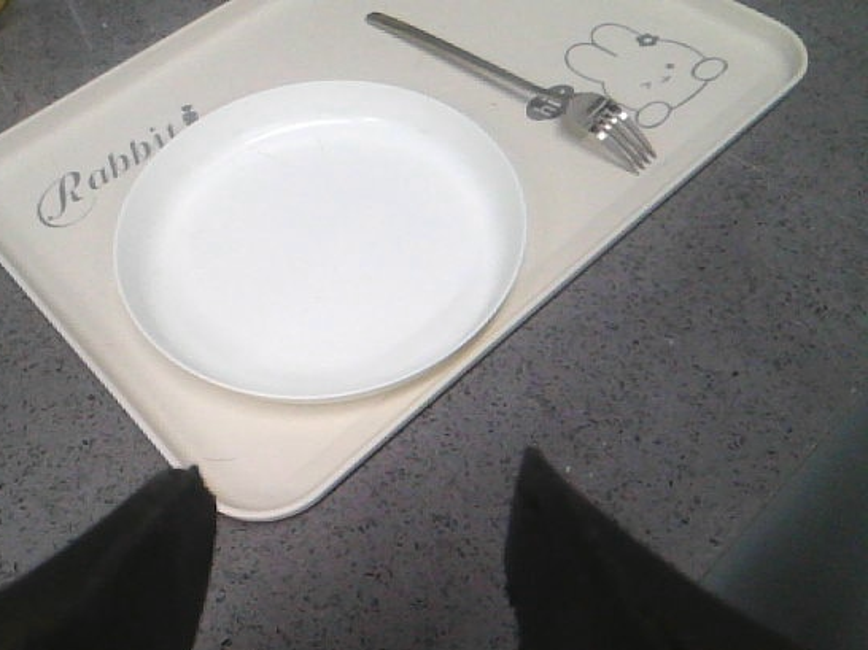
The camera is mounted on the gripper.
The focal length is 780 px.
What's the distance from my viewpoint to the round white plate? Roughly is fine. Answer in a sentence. The camera is 0.37 metres from the round white plate.
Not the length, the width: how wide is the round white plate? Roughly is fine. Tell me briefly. Probably around 0.18 metres.
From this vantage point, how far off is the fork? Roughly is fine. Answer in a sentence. It's about 0.38 metres away.
